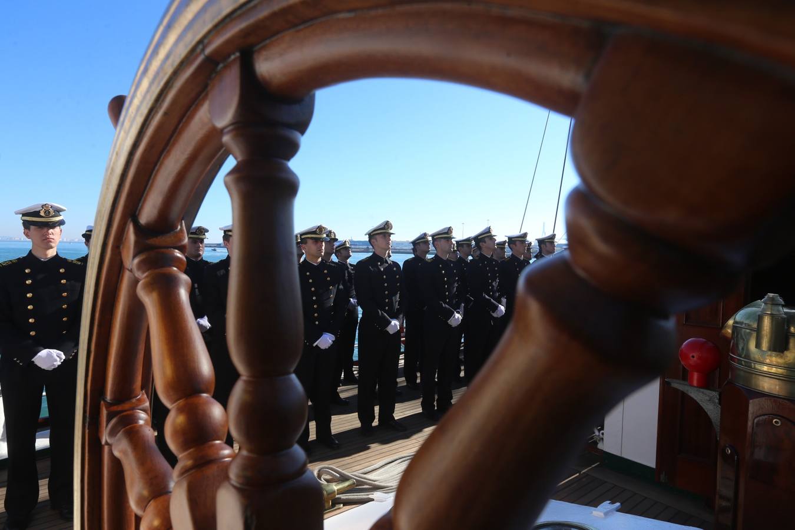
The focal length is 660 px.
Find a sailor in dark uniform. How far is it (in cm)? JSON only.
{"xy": [319, 331], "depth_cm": 467.6}
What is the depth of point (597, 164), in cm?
105.1
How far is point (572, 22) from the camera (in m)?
1.066
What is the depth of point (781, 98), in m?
1.016
